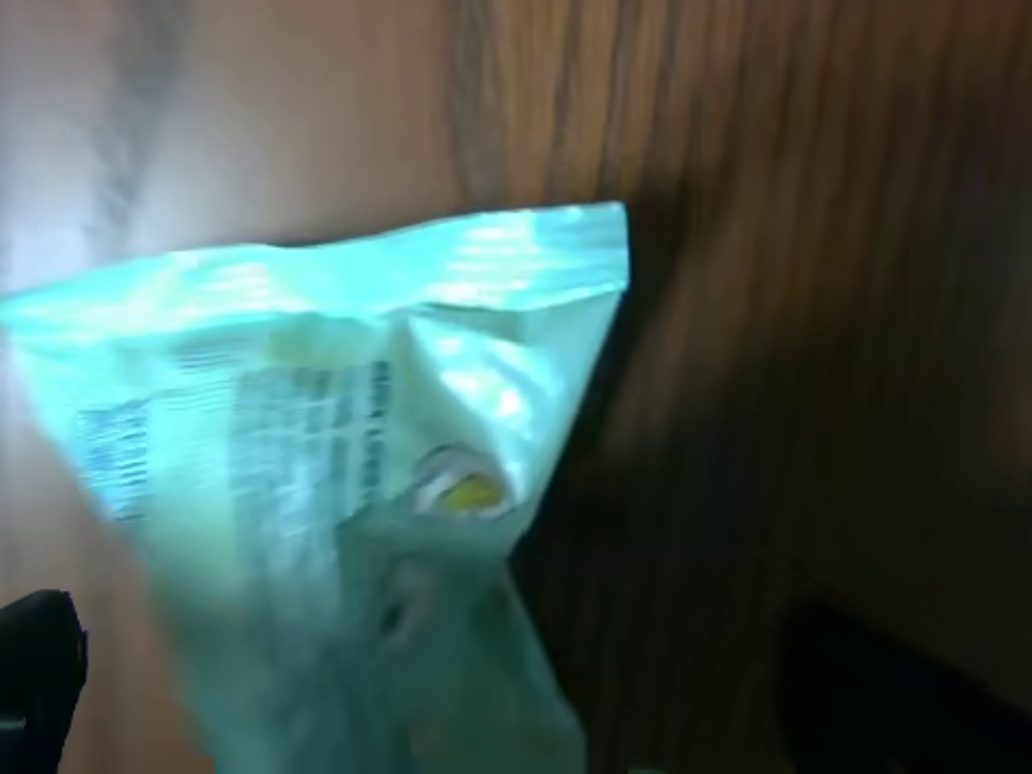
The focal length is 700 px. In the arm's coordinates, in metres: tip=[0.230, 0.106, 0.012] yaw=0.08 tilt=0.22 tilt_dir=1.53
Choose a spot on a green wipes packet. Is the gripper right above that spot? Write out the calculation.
Green wipes packet: pixel (304, 400)
Going straight down, the gripper lands at: (416, 543)
Gap right in the picture ≈ -0.014 m
Gap up in the picture ≈ 0.032 m
Picture right, in the arm's axes = (cos(yaw), sin(yaw)) = (cos(0.08), sin(0.08)) = (0.997, 0.080)
Picture up, in the arm's axes = (-sin(yaw), cos(yaw)) = (-0.080, 0.997)
Move = gap right × picture right + gap up × picture up = -0.014 × (0.997, 0.080) + 0.032 × (-0.080, 0.997) = (-0.017, 0.031) m
Goal = tip + move = (0.230, 0.106) + (-0.017, 0.031) = (0.213, 0.137) m
Distance to move = √((-0.017)² + 0.031²) = 0.035 m
Lined up (within 0.02 m)? 0.035 ≥ 0.02, so no
